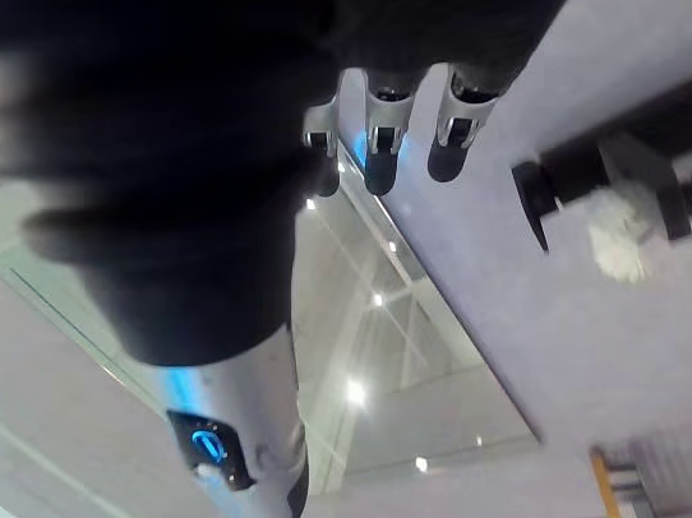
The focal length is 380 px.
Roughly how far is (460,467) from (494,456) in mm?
71

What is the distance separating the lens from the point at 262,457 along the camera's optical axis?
0.07 metres

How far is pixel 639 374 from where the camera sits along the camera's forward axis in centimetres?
50.3

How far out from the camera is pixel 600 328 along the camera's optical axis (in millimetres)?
477

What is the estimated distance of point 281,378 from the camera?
0.231ft

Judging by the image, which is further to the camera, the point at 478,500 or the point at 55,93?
the point at 478,500

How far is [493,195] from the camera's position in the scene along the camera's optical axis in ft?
1.36

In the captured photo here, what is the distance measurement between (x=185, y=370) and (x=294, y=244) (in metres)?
0.03

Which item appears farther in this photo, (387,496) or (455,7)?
(387,496)

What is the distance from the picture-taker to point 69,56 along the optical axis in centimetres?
3.9

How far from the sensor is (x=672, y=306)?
0.45 meters

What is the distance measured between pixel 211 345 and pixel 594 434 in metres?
0.68

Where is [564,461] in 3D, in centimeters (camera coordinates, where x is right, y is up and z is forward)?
(34.5, -32.1, 61.5)

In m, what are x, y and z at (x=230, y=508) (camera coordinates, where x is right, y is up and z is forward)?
(-0.025, -0.054, 0.078)

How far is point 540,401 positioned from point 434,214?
0.33 m

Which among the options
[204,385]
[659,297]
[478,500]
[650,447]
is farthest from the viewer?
[478,500]

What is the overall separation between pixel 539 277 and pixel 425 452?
394 mm

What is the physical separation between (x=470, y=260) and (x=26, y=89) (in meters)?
0.45

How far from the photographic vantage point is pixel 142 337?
0.06 meters

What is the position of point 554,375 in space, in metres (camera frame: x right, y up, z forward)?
(0.277, -0.157, 0.526)

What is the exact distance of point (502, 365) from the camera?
1.742 ft

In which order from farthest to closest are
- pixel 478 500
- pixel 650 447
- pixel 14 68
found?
pixel 478 500 > pixel 650 447 > pixel 14 68
